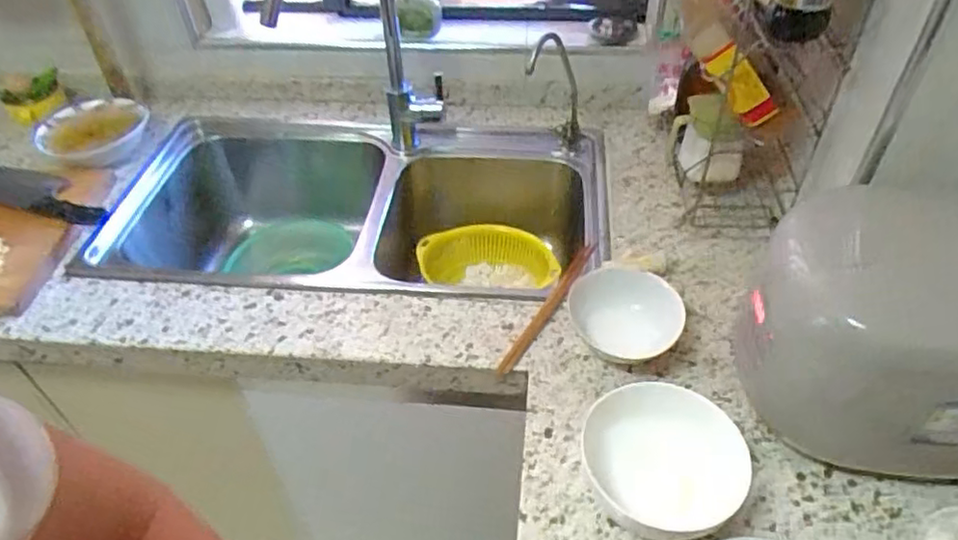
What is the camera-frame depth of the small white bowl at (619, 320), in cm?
78.4
